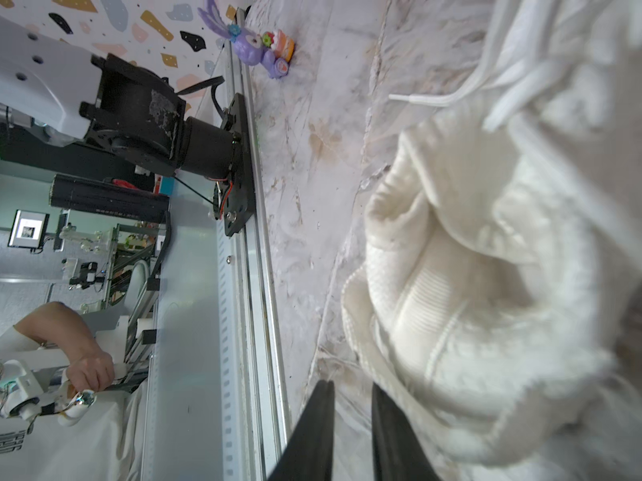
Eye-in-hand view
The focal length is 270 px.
which way to nudge the arm for the small purple toy seen at (250, 49), left or right
A: right
B: left
Answer: B: left
How far is the small purple toy seen at (250, 49) from me, looking through this camera?
A: 28.1 cm
B: 16.7 cm
Answer: A: 28.1 cm
